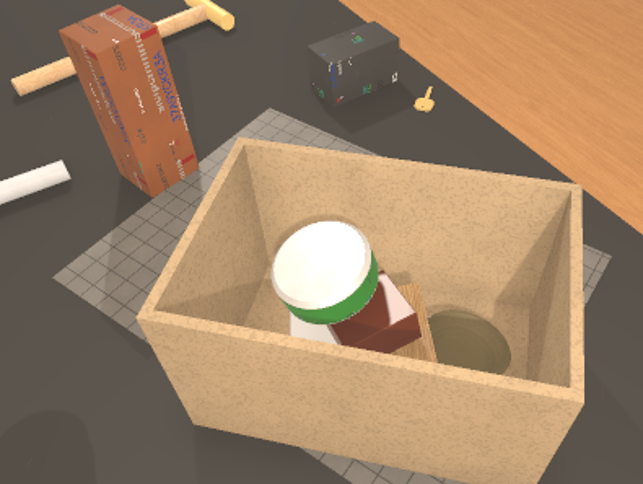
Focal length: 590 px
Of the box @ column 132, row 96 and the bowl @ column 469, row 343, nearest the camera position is the bowl.
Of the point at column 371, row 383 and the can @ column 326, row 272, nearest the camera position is the point at column 371, row 383.
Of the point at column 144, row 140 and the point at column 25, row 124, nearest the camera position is the point at column 144, row 140.
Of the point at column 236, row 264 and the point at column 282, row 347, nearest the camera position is the point at column 282, row 347.
